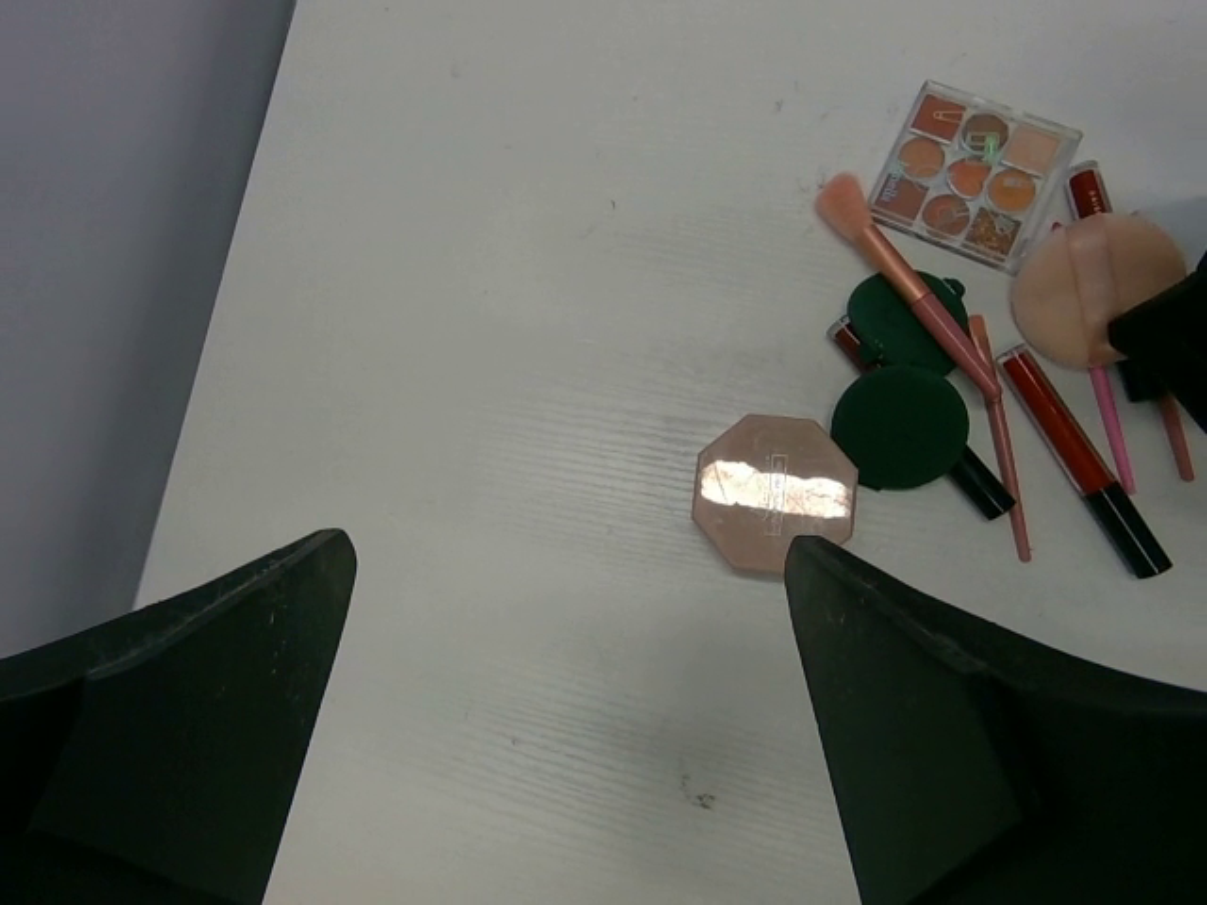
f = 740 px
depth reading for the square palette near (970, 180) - 31.8 cm
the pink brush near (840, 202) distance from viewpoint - 32.0 cm
